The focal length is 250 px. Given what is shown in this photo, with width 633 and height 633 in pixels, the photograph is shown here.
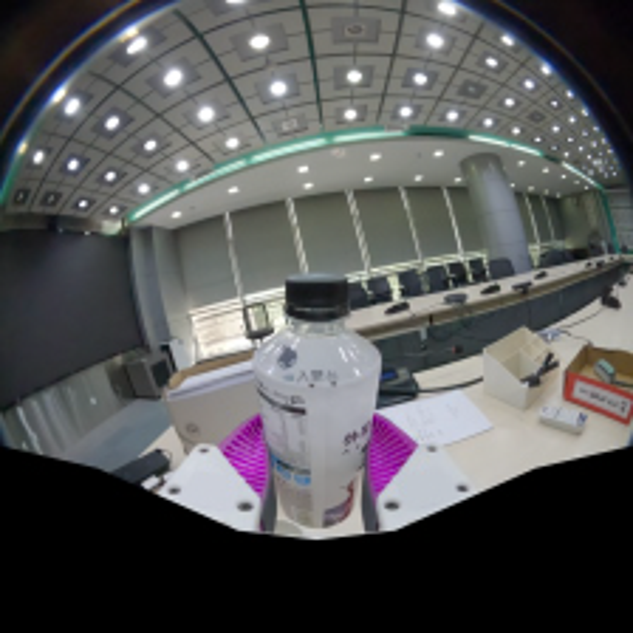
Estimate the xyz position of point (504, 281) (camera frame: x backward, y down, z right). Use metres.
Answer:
(-2.232, -0.394, 2.164)

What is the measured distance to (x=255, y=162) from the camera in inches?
116.35

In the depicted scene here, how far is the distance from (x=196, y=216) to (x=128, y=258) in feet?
5.472

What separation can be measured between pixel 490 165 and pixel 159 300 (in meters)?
6.617

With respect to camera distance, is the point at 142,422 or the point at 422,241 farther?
the point at 422,241

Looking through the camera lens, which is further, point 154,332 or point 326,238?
point 326,238

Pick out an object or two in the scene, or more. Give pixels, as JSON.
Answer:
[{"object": "white table", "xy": [538, 453]}, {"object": "red-and-white box", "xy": [600, 388]}]

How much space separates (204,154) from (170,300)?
9.485 feet

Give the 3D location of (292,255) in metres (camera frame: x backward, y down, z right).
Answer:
(-5.088, -1.252, -0.539)

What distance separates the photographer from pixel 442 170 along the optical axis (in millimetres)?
4118

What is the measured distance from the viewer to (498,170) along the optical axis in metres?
2.915

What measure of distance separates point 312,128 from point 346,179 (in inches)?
81.22

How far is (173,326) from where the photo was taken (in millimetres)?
4091

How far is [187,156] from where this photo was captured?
221.6 cm

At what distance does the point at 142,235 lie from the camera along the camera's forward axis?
3.657m

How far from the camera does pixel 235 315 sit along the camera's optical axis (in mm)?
4991

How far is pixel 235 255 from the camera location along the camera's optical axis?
4.939 meters
